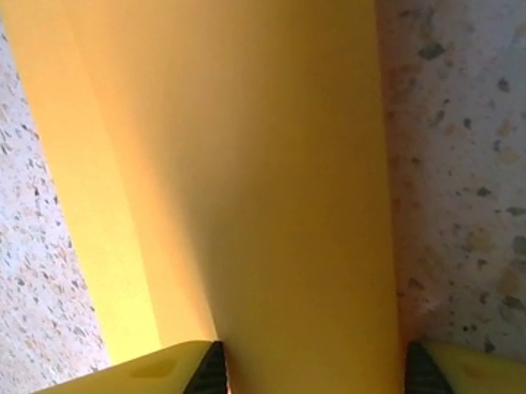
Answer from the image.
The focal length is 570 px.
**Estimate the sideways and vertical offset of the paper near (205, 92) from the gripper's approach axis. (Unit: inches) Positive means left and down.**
0.7, -1.7

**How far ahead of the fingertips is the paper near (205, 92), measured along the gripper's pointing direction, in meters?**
0.013

